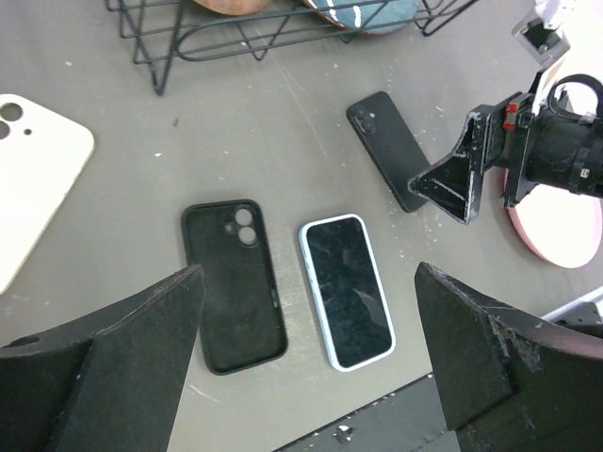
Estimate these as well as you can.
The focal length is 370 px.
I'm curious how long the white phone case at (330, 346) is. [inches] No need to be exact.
6 in.
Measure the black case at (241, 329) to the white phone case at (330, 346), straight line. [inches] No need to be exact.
3 in.
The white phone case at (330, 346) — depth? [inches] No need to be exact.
14 in.
